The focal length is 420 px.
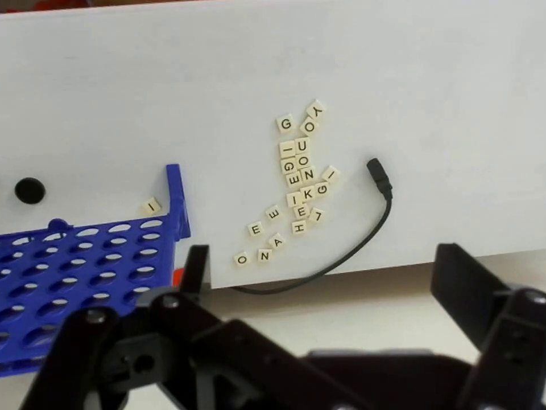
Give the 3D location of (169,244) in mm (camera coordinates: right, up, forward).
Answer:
(-105, -40, 415)

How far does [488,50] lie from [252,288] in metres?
0.44

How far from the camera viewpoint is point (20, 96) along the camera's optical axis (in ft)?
1.43

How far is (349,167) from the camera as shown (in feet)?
1.77

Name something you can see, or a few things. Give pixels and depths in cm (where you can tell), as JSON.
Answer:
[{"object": "black cable", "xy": [363, 242]}, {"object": "white table", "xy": [420, 85], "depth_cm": 50.7}]

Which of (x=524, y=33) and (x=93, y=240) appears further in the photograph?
(x=524, y=33)

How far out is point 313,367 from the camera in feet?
0.28

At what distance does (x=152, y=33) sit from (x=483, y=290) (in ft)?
1.35

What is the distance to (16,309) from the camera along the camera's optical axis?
13.99 inches

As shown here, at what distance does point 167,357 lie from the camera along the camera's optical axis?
4.46 inches

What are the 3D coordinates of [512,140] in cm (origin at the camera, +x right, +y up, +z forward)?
(30.8, 8.3, 56.2)

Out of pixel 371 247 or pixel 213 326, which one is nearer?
pixel 213 326

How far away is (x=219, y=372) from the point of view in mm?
88

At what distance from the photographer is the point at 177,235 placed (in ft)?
1.45

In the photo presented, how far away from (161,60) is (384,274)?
489mm

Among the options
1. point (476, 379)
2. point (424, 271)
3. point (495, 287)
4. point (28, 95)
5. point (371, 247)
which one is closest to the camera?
point (476, 379)

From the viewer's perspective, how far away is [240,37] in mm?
449

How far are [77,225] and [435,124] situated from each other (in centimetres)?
46.6
